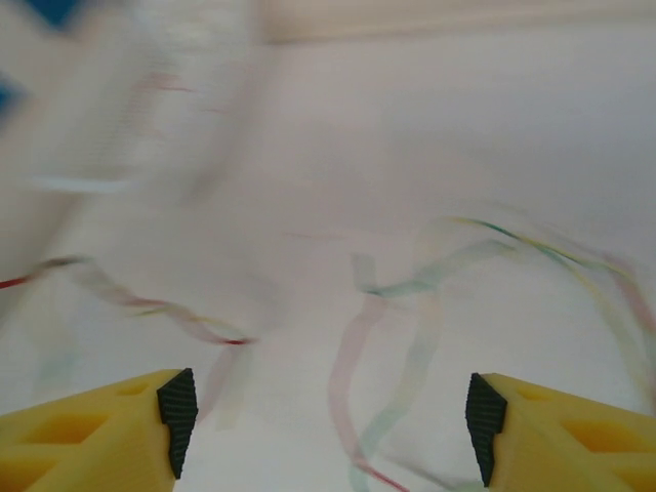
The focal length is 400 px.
The image puts the surface at (542, 58) at a depth of 41 cm.
In camera coordinates, the surface at (182, 279) has a depth of 48 cm.
The straight-line distance between the surface at (616, 391) and the surface at (542, 58) is 32 cm.
The camera is separated from the surface at (646, 135) by 33 cm.
